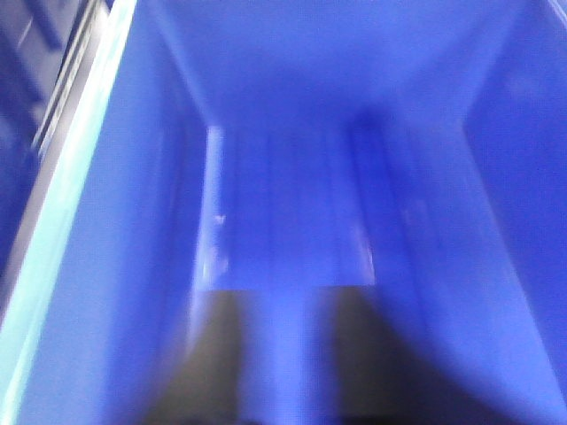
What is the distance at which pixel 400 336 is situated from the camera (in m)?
0.08

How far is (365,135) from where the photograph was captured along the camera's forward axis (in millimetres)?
496

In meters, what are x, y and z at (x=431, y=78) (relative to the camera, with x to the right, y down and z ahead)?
(0.152, -0.124, 0.456)

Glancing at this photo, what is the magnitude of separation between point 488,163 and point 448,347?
0.616 ft

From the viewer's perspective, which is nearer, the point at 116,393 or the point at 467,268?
the point at 116,393

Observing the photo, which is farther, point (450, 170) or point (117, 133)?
point (450, 170)

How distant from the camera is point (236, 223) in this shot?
427 millimetres

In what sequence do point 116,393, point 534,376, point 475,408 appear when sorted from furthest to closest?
point 534,376, point 116,393, point 475,408

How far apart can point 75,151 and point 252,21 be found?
0.712 ft

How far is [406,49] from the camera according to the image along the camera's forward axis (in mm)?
429

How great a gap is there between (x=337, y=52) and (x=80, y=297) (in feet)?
1.05

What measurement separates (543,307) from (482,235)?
0.280 feet

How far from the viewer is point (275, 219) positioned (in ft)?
1.41

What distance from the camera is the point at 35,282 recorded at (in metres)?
0.21

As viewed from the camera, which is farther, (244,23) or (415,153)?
(415,153)

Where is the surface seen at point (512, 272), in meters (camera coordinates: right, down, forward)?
(0.202, 0.066, 0.392)

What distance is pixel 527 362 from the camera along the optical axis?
0.35 m

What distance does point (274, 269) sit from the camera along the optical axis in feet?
1.30

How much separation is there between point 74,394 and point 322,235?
0.822 ft

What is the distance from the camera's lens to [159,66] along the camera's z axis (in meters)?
0.39

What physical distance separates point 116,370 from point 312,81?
1.048ft

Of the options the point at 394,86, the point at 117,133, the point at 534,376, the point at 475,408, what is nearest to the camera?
the point at 475,408

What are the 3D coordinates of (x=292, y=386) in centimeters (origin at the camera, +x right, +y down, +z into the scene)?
(0.6, 14.5, 33.9)
